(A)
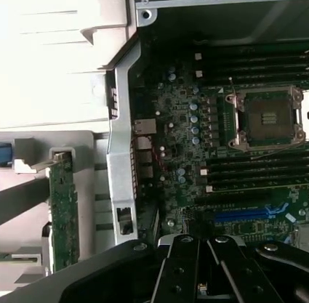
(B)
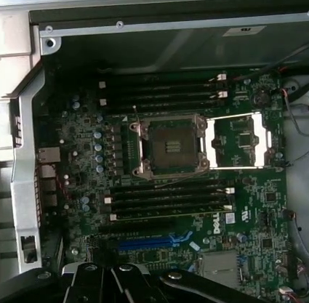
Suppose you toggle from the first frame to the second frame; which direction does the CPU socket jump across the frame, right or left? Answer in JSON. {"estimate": "left"}
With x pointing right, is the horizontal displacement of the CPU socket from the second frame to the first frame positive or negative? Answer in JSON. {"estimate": "positive"}
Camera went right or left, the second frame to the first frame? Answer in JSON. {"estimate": "left"}
